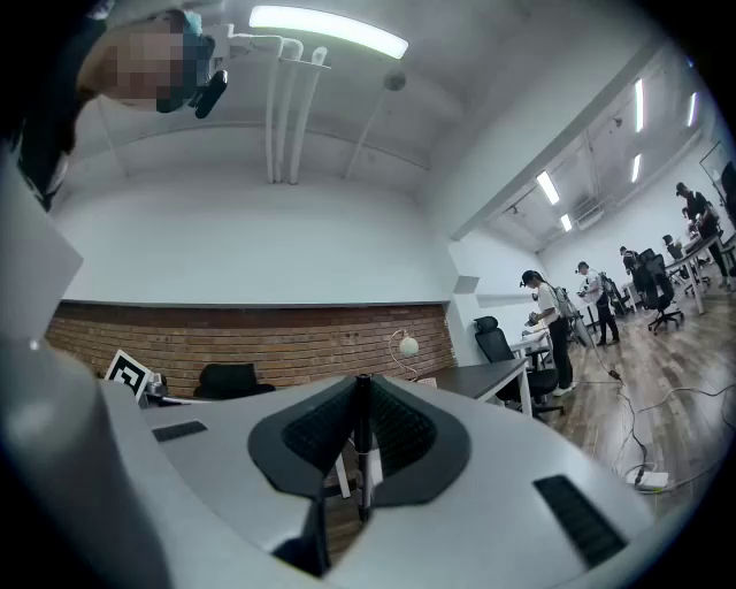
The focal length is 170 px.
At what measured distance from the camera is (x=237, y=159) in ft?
4.820

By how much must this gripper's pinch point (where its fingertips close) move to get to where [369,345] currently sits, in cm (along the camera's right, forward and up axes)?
(2.0, 131.3, -40.5)

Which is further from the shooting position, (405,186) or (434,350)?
(405,186)

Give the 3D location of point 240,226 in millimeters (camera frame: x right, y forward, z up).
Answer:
(-1114, 1270, 572)

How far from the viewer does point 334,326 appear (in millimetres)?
1375

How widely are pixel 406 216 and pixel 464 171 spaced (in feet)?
3.002

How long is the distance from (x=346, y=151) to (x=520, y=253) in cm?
491.1

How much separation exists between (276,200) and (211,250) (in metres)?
0.798

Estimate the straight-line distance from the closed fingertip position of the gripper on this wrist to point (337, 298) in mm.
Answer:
1256

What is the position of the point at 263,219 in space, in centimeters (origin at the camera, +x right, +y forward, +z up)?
(-95.4, 138.5, 66.2)

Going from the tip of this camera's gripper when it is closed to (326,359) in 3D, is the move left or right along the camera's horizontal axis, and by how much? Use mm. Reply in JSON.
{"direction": "left", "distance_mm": 311}

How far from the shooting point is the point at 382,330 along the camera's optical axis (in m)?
1.522

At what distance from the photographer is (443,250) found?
1920mm

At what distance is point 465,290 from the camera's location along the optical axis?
1.874 meters

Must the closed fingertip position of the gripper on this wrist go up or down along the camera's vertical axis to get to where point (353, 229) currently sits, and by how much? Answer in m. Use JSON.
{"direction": "up", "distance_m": 0.689}

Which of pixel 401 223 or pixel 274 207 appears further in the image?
pixel 401 223

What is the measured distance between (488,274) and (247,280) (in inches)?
122.24

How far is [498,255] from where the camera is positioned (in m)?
2.975

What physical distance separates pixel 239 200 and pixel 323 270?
1149 millimetres

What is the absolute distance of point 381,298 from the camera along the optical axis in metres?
1.493

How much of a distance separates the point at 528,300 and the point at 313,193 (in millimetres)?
4682

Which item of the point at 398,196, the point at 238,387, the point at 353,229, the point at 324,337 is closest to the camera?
the point at 238,387

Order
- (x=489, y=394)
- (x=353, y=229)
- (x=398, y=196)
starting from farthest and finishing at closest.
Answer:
1. (x=398, y=196)
2. (x=353, y=229)
3. (x=489, y=394)

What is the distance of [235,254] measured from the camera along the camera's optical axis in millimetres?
1163

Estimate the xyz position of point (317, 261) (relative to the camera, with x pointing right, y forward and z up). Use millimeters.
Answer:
(-421, 1414, 249)

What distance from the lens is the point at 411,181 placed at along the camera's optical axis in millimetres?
2284
